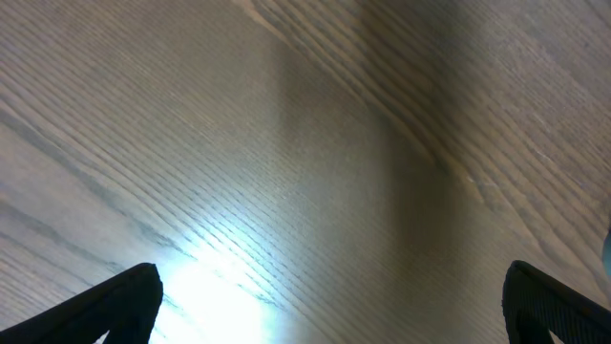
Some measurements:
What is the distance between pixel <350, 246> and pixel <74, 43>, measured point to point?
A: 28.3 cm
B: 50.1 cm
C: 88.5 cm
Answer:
A
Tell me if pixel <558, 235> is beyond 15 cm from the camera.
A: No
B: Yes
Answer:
B
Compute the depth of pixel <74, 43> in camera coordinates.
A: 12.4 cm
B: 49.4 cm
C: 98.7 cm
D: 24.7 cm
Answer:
D
